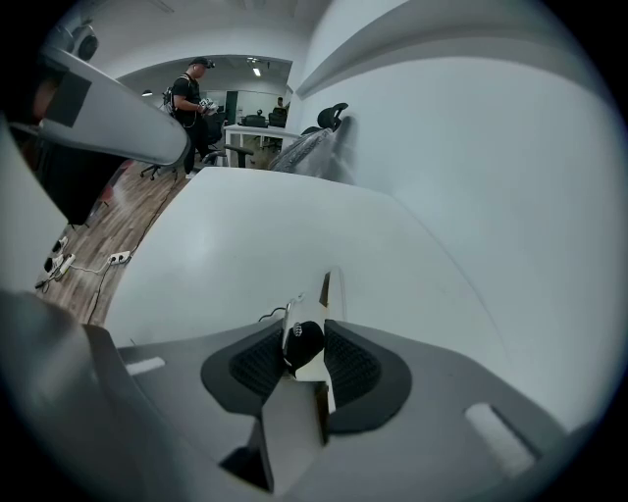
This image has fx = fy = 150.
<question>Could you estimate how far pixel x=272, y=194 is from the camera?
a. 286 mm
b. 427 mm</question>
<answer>a</answer>
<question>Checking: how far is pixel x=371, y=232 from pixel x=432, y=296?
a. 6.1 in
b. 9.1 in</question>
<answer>a</answer>
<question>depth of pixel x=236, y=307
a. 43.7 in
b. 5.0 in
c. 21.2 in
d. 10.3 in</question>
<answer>b</answer>
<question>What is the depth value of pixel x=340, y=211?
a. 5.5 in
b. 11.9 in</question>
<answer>b</answer>
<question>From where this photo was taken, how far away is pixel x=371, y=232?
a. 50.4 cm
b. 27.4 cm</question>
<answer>b</answer>
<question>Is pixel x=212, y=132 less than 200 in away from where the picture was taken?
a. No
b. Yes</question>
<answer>b</answer>
